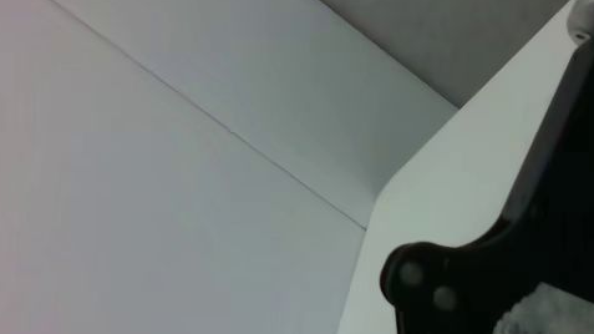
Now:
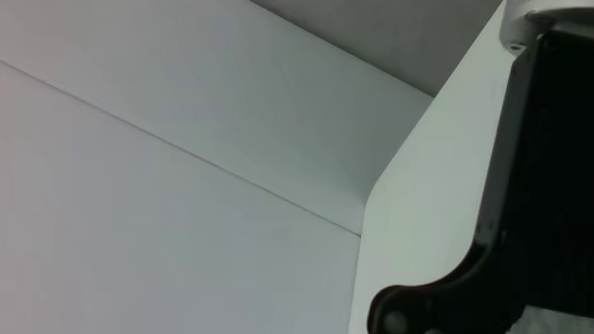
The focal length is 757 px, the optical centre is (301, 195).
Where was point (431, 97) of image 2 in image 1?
[456, 108]
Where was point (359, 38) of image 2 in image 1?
[395, 35]
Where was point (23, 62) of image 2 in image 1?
[61, 0]
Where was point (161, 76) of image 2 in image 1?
[194, 38]
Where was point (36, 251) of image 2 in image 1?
[47, 187]
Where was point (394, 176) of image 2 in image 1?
[408, 176]
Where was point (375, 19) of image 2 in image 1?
[414, 19]
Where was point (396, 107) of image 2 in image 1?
[420, 111]
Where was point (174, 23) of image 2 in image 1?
out of view
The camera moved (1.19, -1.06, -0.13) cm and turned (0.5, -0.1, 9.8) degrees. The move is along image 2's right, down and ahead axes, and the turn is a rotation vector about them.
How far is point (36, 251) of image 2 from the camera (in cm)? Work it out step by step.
Match in image 1: (47, 187)
Lens distortion: small
Without the rotation = (47, 187) rotated by (-0.5, 0.1, -9.8) degrees = (51, 237)
Disparity in x = 51 − 36 = 15 px
Pixels from centre = 51 − 301 = -250 px
Depth = (focal length × move right − pixels from centre × move ahead) ÷ disparity = (757 × 1.19 − (-250) × (-0.13)) ÷ 15 = (900.83 − 32.5) ÷ 15 = 868.33 ÷ 15 = 57.9 cm
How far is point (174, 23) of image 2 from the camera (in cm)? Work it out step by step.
Match in image 1: out of view, so can't triangulate
Depth ≈ 87.8 cm
